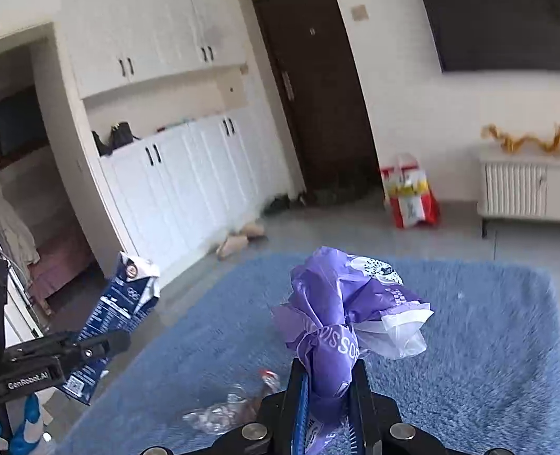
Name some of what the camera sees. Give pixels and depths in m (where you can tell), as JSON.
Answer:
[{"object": "crumpled clear plastic wrapper", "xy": [231, 408]}, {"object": "crumpled purple plastic wrapper", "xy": [347, 306]}, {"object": "rug", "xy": [478, 348], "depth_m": 0.276}]

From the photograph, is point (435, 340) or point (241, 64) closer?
point (435, 340)

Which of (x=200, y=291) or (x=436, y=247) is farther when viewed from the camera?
(x=200, y=291)

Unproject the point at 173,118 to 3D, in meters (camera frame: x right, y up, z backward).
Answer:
(-0.848, 0.877, -2.348)

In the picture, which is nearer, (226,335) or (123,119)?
(226,335)

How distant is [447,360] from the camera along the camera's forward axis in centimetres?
28.1

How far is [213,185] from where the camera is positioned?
2.38m

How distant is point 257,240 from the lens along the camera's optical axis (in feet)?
7.29

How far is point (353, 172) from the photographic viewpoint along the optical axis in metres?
2.65

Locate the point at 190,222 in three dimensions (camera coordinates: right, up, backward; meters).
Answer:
(-0.623, 0.047, -2.198)

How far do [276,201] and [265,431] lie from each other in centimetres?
268.4

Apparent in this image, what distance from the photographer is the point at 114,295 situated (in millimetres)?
253

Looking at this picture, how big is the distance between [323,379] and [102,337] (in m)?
0.20

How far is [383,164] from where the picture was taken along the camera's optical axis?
6.025 ft

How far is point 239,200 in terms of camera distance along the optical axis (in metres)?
2.58

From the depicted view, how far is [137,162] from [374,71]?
148.3cm

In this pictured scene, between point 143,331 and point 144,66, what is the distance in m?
1.68

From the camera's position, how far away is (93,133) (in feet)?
5.61
